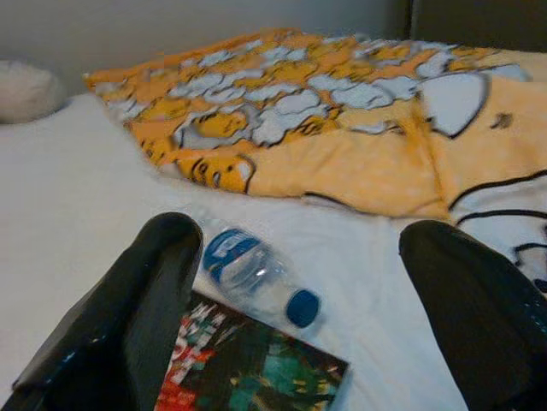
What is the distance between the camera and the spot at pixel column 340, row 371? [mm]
255 mm
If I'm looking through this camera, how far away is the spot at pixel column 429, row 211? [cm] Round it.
37 cm
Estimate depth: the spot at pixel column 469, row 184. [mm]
361 mm
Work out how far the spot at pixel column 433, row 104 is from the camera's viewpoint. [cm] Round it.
43 cm
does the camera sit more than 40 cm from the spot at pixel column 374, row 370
No
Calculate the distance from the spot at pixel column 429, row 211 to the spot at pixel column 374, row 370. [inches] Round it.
7 in
